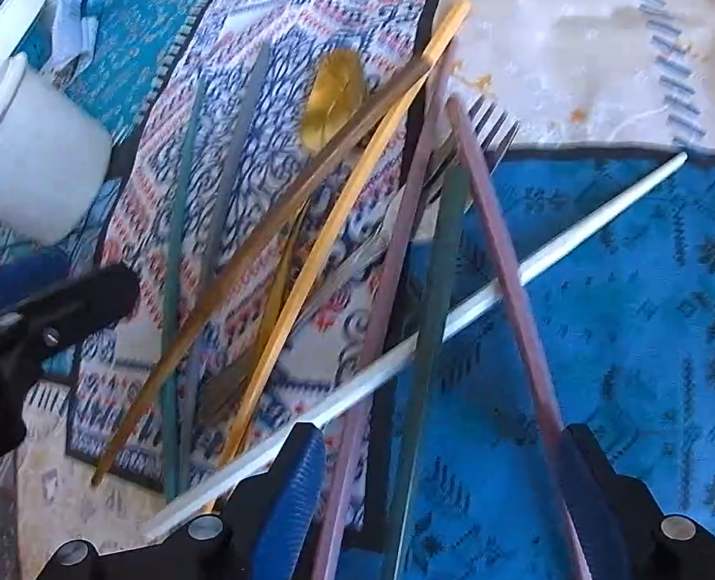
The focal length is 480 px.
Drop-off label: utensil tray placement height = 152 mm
I'd like the distance from the camera to the spoon at pixel (332, 97). No need to be exact. Don't use digits. Eighteen centimetres
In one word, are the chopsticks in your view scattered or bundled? Scattered
how about the pink chopstick at pixel (512, 302), is it farther than 6.7 centimetres from the camera
Write 1 for yes and 0 for no. 1
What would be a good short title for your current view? Colourful chopsticks on patchwork cloth
Depth to the dark green chopstick at pixel (427, 348), please. No need to be exact. Don't use digits. Fourteen centimetres
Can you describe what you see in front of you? Several chopsticks in different colours lie scattered across a patterned patchwork cloth, along with a fork and a gold spoon. Black gripper parts with blue pads reach in from the edges. A white, rounded object sits at the upper left.
depth of the white chopstick at pixel (456, 319)
No need to be exact. Don't use digits. Fourteen centimetres
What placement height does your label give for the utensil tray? 152 mm
